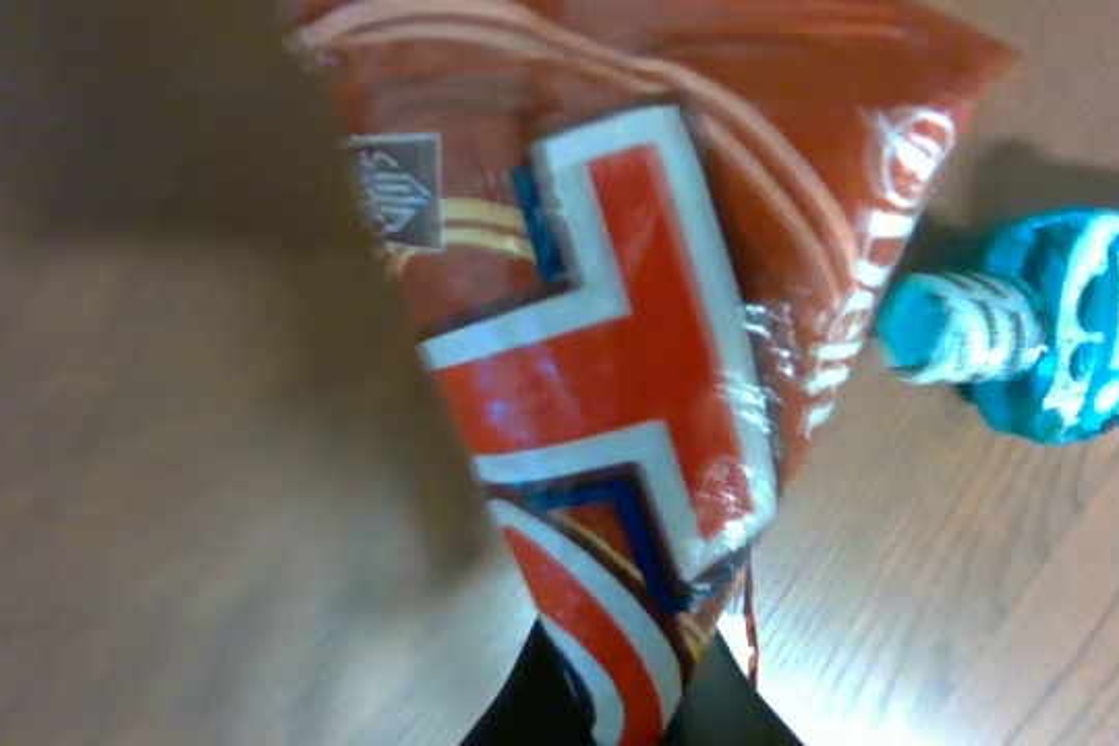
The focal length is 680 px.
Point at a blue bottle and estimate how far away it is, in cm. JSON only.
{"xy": [1099, 332], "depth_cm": 19.5}
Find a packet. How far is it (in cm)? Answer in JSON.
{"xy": [643, 164], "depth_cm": 5.5}
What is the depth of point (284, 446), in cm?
16.0
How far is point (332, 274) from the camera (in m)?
0.16
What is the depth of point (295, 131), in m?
0.15
